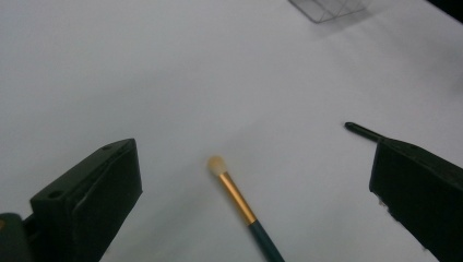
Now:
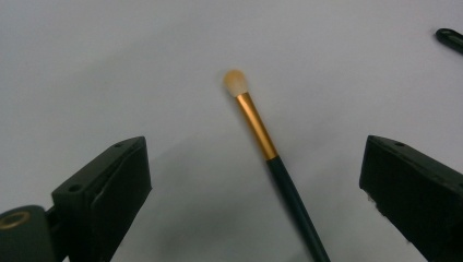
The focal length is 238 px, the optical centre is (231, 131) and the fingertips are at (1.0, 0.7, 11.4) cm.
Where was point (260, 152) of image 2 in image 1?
[242, 219]
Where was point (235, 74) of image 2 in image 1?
[216, 159]
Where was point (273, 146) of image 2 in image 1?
[252, 212]
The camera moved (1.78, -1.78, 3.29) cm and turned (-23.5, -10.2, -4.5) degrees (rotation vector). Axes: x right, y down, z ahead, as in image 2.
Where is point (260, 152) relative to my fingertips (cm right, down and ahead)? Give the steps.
In image 1: (242, 219)
Lens distortion: small
Without the rotation = (242, 219) rotated by (23.5, 10.2, 4.5) degrees = (281, 120)
Disparity in y = 120 - 152 = -32 px
Pixels from centre = 120 - 131 = -11 px
Depth = (focal length * move down - pixels from centre * move ahead) / disparity = (238 * (-1.78) - (-11) * 3.29) / (-32) = (-423.64 - (-36.19)) / (-32) = -387.45 / (-32) = 12.1 cm
Right of the camera = (x - centre x) * depth / focal length = (260 - 231) * 12.1 / 238 = 1.5 cm
Down from the camera = (y - centre y) * depth / focal length = (152 - 131) * 12.1 / 238 = 1.1 cm
Offset = (right, down, depth) - fingertips = (1.5, 1.1, 12.1) - (1.0, 0.7, 11.4) = (0.5, 0.4, 0.7) cm
If I closed now, would that point be between the fingertips? maybe
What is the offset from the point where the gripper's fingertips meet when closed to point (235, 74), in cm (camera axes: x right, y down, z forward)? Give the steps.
In image 1: (216, 159)
Lens distortion: small
Without the rotation = (216, 159) rotated by (23.5, 10.2, 4.5) degrees = (261, 59)
Disparity in x = 261 - 235 = 26 px
Pixels from centre = 261 - 231 = 30 px
Depth = (focal length * move right - pixels from centre * move ahead) / disparity = (238 * 1.78 - 30 * 3.29) / 26 = (423.64 - 98.7) / 26 = 324.94 / 26 = 12.5 cm
Right of the camera = (x - centre x) * depth / focal length = (235 - 231) * 12.5 / 238 = 0.2 cm
Down from the camera = (y - centre y) * depth / focal length = (74 - 131) * 12.5 / 238 = -3.0 cm
Offset = (right, down, depth) - fingertips = (0.2, -3.0, 12.5) - (1.0, 0.7, 11.4) = (-0.8, -3.7, 1.1) cm
If I closed now, would that point be between the fingertips? no
